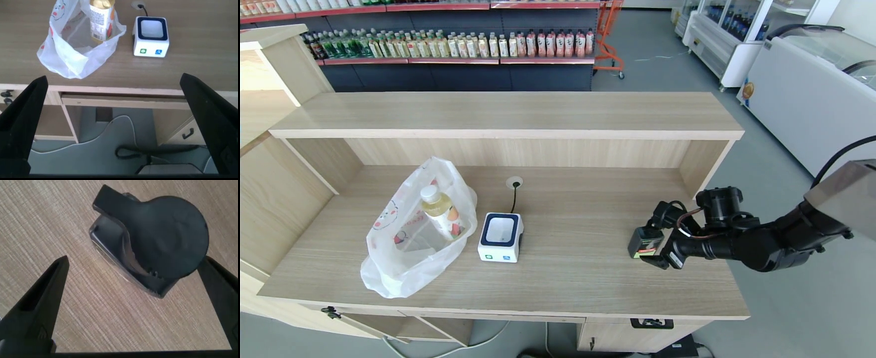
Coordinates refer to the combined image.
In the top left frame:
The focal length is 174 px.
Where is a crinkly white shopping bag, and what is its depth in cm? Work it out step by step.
Location: (63, 56)
Opposite edges: (49, 19), (113, 52)
Size in pixels = √((113 - 49)² + (52 - 19)²) = 72 px
Real size ≈ 18.9 cm
Distance = focal length · real size / size in pixels = 174 · 18.9 / 72 = 45.7 cm
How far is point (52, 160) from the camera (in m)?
1.030
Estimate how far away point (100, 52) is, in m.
0.442
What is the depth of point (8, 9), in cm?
65.5
